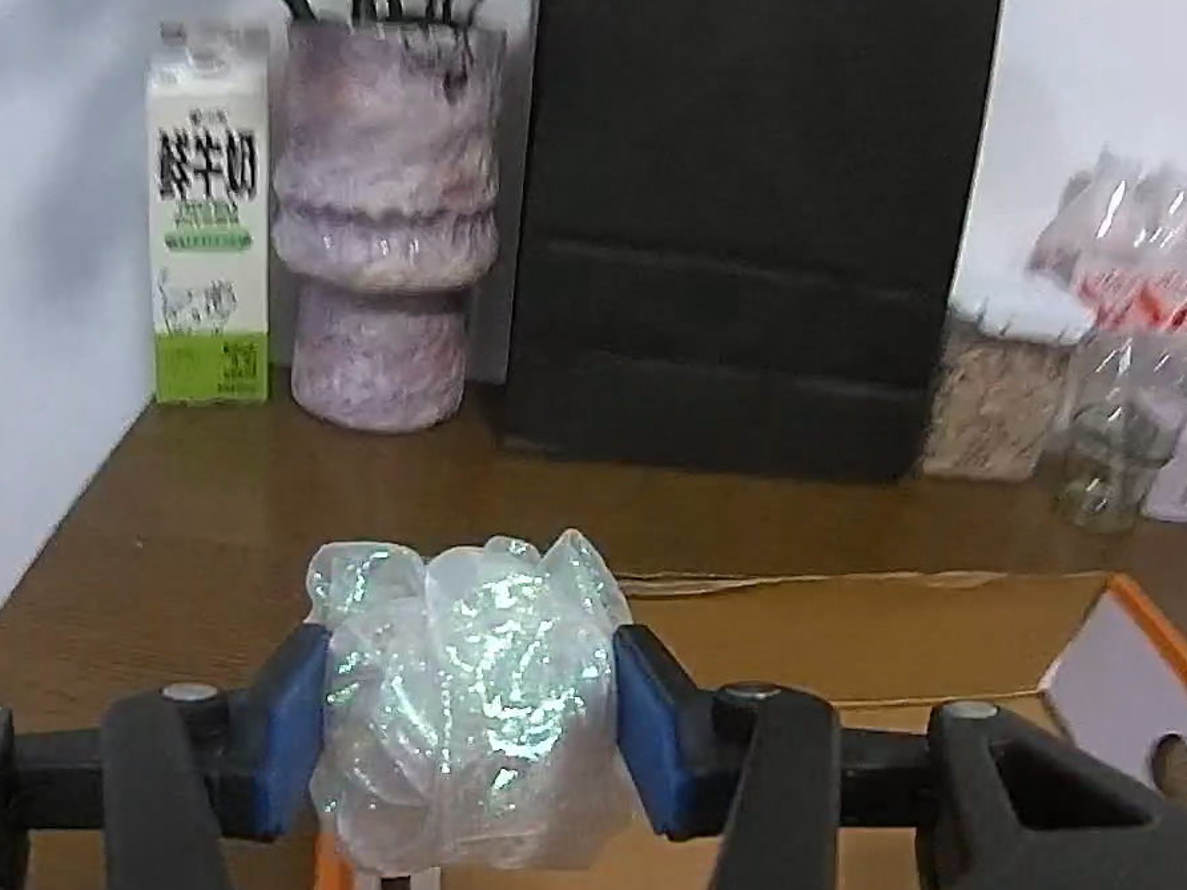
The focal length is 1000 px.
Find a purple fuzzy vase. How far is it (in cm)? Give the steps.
Position in the image: (383, 236)
Edge pixels: (273, 224), (495, 231)
Span in pixels = sqrt((495 - 273)**2 + (231 - 224)**2) = 222 px
Physical span ~ 13.0 cm
Distance = focal length * physical span / span in pixels = 1000 * 13.0 / 222 = 58.6 cm
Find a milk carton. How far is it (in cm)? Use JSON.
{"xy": [205, 176], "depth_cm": 56.1}
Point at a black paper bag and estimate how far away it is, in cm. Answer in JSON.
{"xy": [760, 104], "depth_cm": 52.1}
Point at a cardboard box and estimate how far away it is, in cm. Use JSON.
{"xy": [1070, 651], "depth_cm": 39.4}
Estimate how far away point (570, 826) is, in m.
0.137
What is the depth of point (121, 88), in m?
0.639
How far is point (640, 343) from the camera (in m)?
0.574
